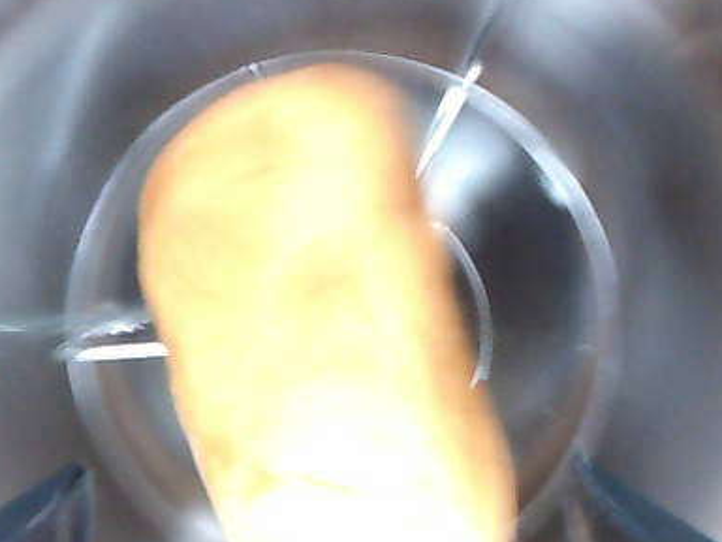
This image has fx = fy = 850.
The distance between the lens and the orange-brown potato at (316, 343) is 12cm.
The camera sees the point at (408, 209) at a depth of 13cm.
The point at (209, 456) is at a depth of 13cm.
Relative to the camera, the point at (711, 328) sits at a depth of 19cm.
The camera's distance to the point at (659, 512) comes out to 10cm.
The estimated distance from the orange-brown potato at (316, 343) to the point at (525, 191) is 9cm.
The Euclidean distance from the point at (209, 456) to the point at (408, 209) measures 5cm.
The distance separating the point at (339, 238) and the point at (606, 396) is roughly 11cm.
